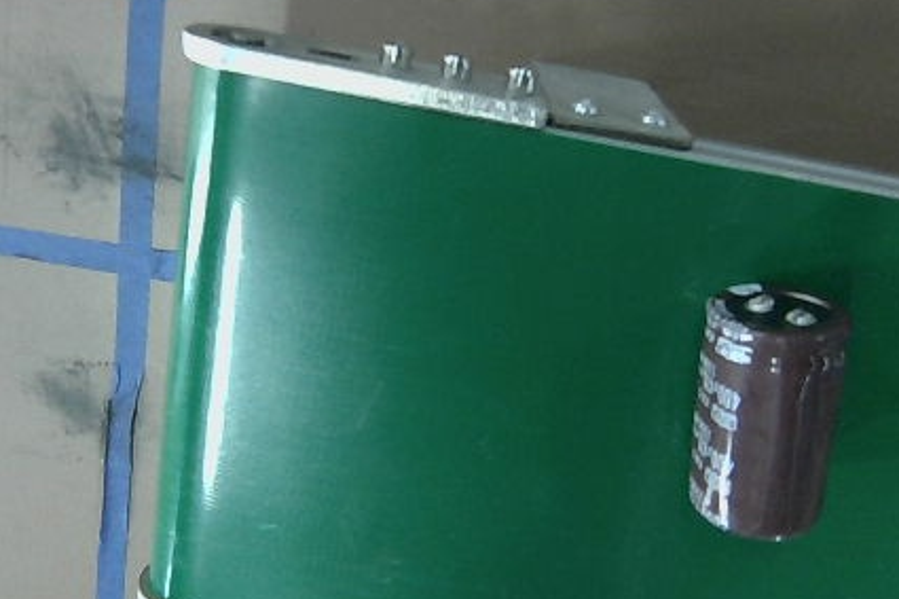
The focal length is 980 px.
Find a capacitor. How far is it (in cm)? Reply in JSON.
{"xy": [773, 348], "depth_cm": 20.9}
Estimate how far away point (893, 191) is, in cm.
22.2
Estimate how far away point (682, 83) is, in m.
0.280
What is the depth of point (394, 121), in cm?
21.8
